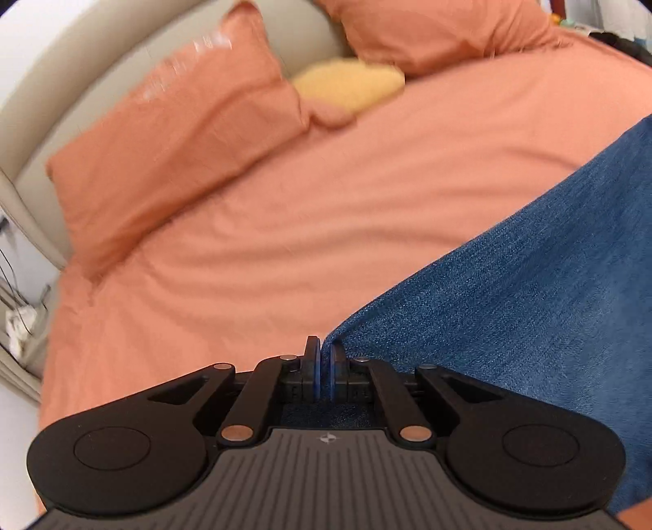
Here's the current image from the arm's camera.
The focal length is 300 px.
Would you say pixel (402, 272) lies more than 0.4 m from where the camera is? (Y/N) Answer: N
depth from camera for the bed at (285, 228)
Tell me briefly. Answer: Depth: 0.387 m.
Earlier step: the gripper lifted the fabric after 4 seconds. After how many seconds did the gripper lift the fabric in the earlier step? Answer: It lifted the fabric after 4 seconds.
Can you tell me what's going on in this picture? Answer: A black gripper is holding a piece of blue denim above a bed with orange bedding, pillows and a light beige headboard.
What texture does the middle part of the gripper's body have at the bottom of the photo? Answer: It has a row of parallel raised ridges.
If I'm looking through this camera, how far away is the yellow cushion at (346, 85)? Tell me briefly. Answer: Approximately 0.523 m.
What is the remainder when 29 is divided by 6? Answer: The remainder is 5.
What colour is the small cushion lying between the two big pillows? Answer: The small cushion is yellow.
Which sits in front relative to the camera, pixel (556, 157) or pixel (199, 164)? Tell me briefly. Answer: Looks like pixel (556, 157).
